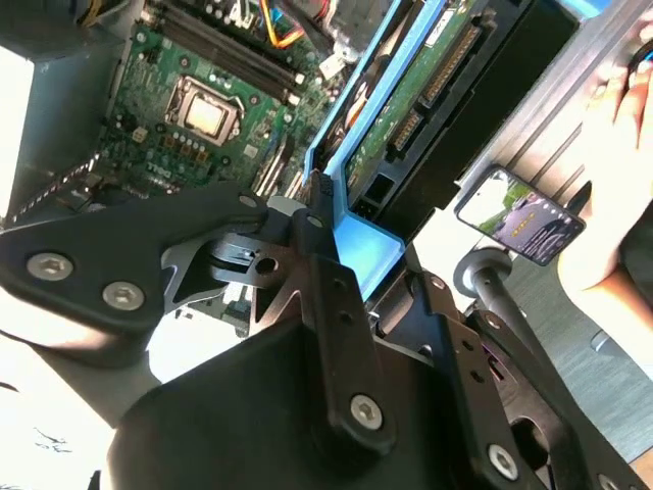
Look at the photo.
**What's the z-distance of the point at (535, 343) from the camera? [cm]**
Roughly 47.3 cm

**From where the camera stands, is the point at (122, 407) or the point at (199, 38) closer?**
The point at (122, 407)

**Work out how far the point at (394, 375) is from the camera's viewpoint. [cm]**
Roughly 8.2 cm

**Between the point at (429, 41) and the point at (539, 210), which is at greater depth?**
The point at (539, 210)

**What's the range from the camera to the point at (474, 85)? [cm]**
Roughly 10.6 cm

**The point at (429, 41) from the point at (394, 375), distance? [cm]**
Roughly 10.0 cm

